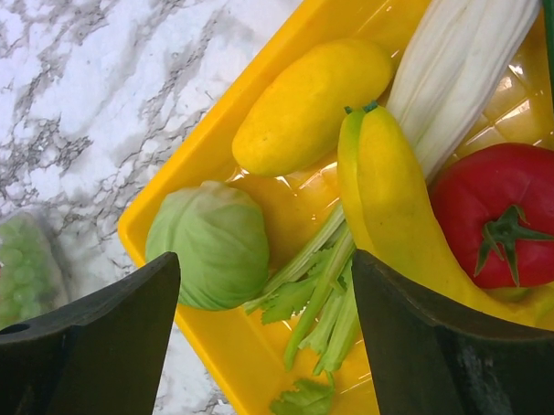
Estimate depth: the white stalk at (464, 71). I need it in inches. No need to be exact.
8
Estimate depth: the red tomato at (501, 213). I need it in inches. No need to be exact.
7
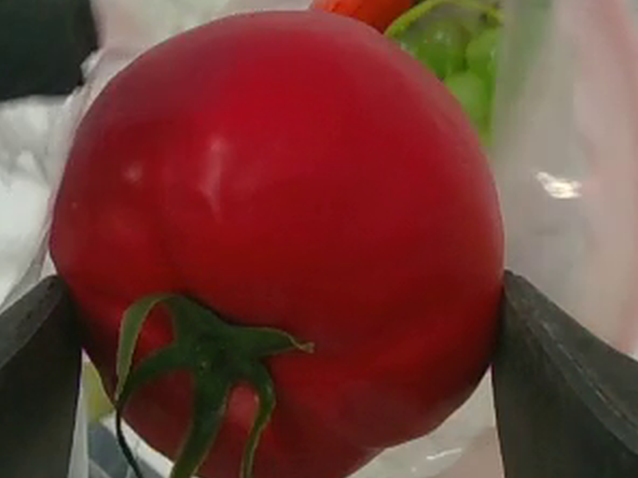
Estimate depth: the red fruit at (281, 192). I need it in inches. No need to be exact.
4
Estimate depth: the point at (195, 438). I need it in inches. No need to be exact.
5
